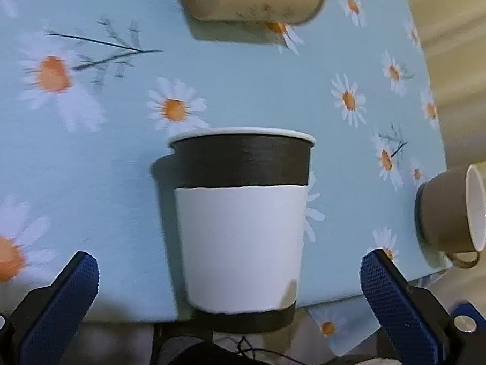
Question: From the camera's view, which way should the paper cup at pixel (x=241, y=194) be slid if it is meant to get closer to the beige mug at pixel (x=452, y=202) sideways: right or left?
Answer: right

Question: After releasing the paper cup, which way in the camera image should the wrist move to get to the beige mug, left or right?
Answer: right

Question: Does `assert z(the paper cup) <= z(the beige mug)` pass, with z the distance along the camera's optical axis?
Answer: yes

